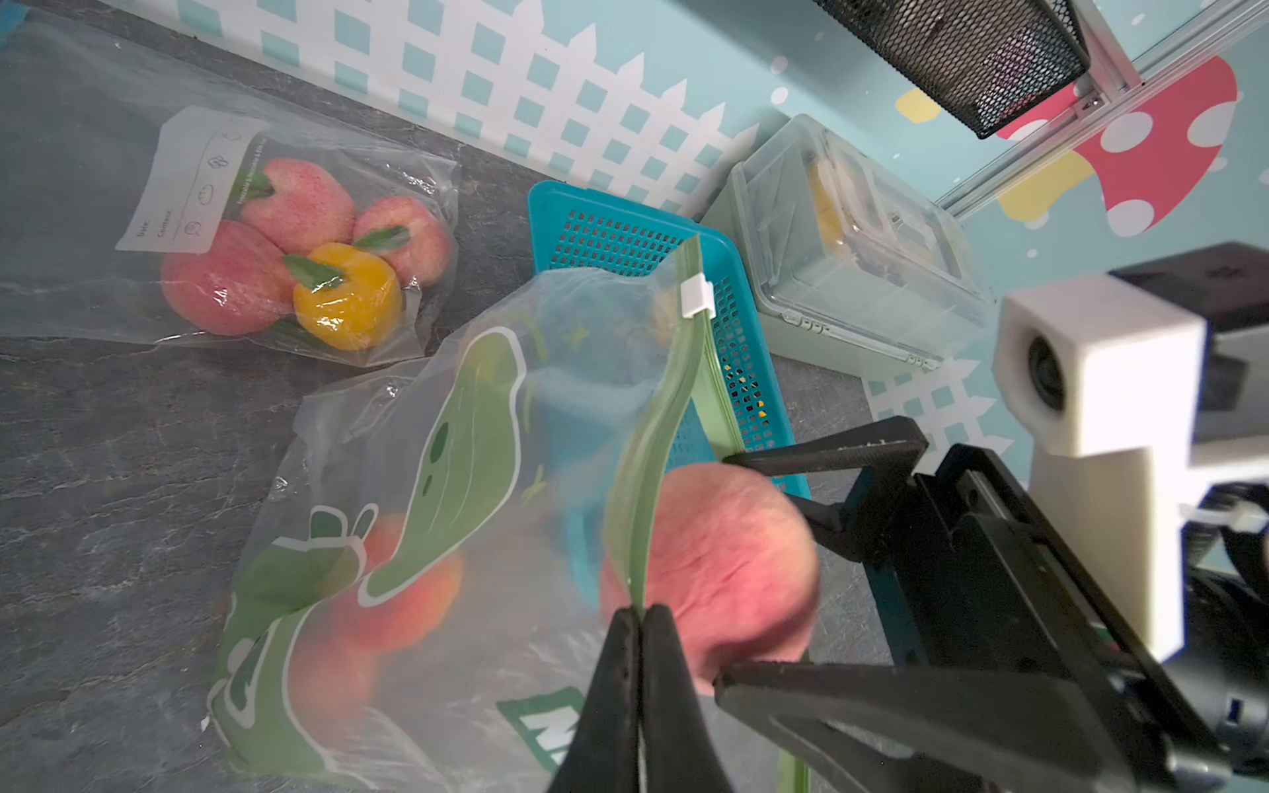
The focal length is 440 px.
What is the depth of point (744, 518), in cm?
12.9
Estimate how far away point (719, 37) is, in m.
0.494
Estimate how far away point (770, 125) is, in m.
0.597
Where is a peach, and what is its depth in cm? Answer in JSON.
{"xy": [227, 287], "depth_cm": 32.5}
